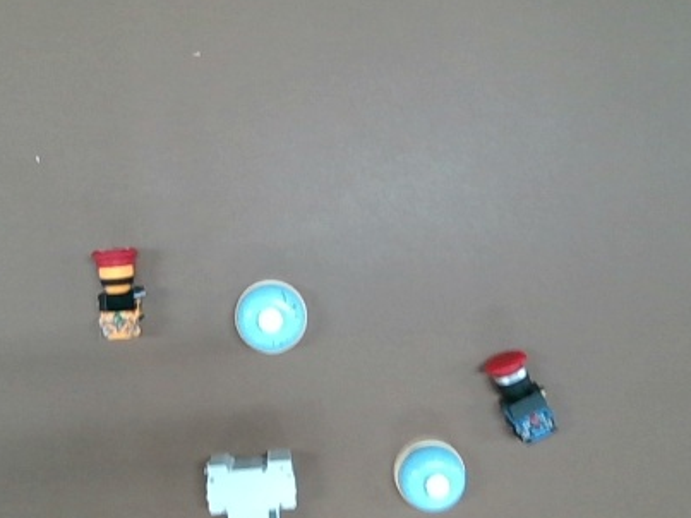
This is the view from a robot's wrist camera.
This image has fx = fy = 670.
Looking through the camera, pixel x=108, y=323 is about 0.551 m away.
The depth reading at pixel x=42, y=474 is 0.573 m.
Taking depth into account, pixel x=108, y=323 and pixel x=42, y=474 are 0.162 m apart.
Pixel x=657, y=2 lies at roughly 0.618 m from the camera.
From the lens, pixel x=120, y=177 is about 0.578 m away.
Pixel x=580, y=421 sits 0.619 m from the camera.
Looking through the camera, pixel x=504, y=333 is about 0.611 m away.
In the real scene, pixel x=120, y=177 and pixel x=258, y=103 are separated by 0.137 m, point to point.
